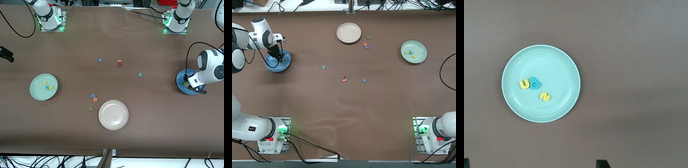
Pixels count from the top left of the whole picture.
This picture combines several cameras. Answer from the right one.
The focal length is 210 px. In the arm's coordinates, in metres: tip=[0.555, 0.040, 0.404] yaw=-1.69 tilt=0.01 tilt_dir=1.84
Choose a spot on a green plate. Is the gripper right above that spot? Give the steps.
Green plate: pixel (558, 63)
Where the gripper would land: (545, 90)
Gap right in the image ≈ 0.036 m
Gap up in the image ≈ 0.071 m
Image right, in the arm's axes = (cos(yaw), sin(yaw)) = (cos(-1.69), sin(-1.69)) = (-0.119, -0.993)
Image up, in the arm's axes = (-sin(yaw), cos(yaw)) = (0.993, -0.119)
Move = gap right × image right + gap up × image up = 0.036 × (-0.119, -0.993) + 0.071 × (0.993, -0.119) = (0.066, -0.044) m
New position = tip + move = (0.555, 0.040) + (0.066, -0.044) = (0.621, -0.004) m
Distance to move = √(0.066² + (-0.044)²) = 0.079 m
Lined up (within 0.02 m)? 0.079 ≥ 0.02, so no
